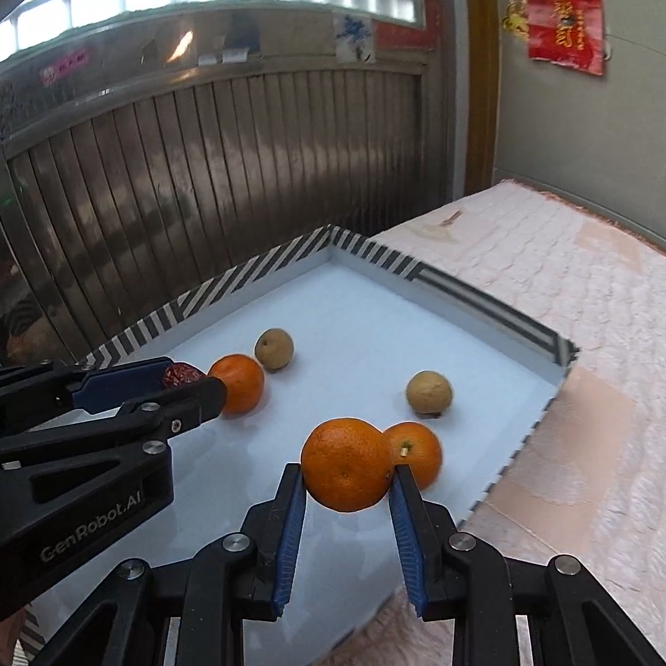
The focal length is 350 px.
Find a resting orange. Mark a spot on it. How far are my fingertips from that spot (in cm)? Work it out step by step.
Where the fingertips would meet: at (343, 483), depth ≈ 12.9 cm
Resting orange: at (421, 449), depth ≈ 14.3 cm
Ahead = object depth - fingertip depth = 14.3 - 12.9 = 1.4 cm
Right of the fingertips ≈ 3.3 cm
Down from the fingertips ≈ -1.0 cm
Distance = √(ahead² + right² + down²) = √(1.4² + 3.3² + (-1.0)²) = 3.7 cm
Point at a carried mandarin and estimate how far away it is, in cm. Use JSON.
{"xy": [347, 464], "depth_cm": 10.8}
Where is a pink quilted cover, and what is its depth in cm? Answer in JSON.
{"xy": [624, 346], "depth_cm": 21.9}
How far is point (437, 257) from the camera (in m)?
0.30
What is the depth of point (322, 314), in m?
0.25
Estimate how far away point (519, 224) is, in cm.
37.0
